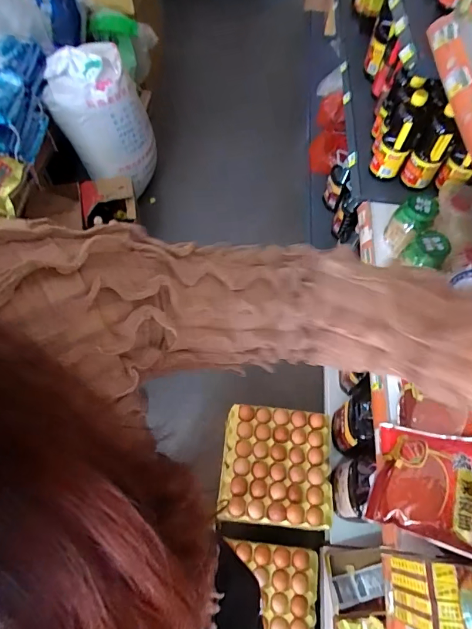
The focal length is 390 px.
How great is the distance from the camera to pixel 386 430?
0.81 m

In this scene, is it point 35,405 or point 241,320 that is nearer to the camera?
point 35,405

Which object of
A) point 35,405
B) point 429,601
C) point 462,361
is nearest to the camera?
point 35,405

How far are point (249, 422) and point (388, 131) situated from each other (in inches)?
36.80

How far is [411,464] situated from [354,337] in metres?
0.58

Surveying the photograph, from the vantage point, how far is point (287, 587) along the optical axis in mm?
986

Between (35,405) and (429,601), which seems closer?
(35,405)

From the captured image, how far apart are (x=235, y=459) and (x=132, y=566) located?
37.79 inches

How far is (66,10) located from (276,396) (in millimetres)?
1831

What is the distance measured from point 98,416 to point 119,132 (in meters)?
1.65

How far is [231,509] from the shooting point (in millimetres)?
1006

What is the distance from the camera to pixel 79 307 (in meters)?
0.18

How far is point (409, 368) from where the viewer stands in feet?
0.83

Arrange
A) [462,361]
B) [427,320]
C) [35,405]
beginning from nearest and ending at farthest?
[35,405] < [462,361] < [427,320]

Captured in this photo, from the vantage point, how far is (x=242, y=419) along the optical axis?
1137 millimetres

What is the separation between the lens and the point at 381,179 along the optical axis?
47.56 inches

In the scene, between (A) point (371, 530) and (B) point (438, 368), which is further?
(A) point (371, 530)

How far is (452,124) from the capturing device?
1002 mm

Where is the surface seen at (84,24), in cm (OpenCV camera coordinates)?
(-69.8, -133.2, 178.8)

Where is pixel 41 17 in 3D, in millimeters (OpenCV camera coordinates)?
(-789, -1209, 1581)

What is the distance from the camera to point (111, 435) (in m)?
0.20

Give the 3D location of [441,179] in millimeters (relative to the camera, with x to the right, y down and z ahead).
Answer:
(594, -391, 1123)

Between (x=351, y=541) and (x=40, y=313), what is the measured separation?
3.980ft
